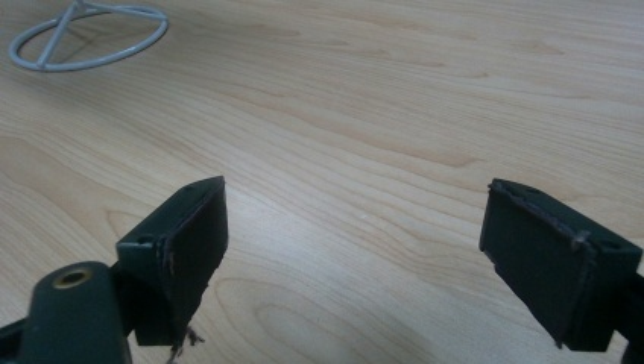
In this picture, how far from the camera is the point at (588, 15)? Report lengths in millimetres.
311 mm
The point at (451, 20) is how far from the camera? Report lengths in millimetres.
315 mm
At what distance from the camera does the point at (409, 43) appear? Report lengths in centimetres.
28.4 cm
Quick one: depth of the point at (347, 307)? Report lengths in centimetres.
12.9 cm
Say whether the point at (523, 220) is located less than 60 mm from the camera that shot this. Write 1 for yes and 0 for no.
0
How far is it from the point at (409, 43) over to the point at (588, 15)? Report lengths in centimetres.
18.3 cm
